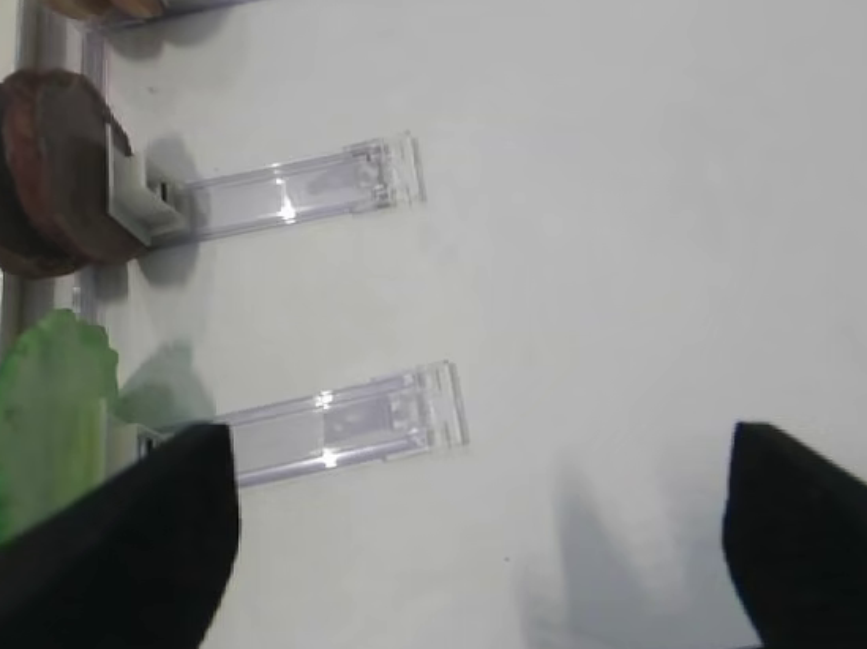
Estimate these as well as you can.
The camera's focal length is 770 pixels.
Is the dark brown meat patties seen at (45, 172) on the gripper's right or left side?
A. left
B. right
A
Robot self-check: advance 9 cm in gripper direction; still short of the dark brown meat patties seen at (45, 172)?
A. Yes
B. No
A
